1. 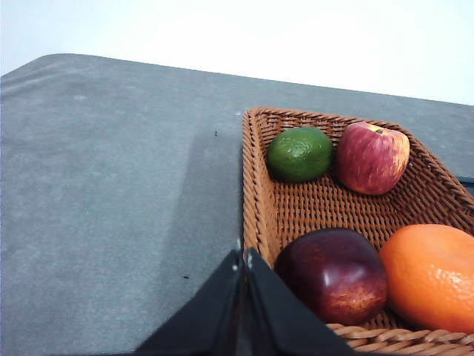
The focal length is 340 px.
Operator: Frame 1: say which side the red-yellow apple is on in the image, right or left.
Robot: right
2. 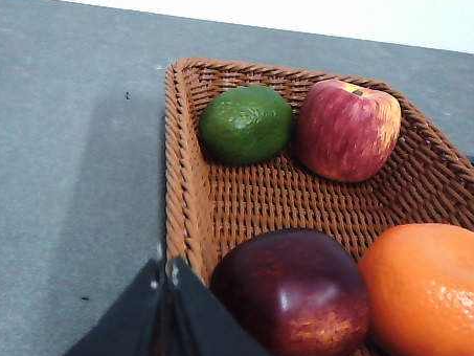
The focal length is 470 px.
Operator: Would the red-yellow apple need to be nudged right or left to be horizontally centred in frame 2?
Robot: left
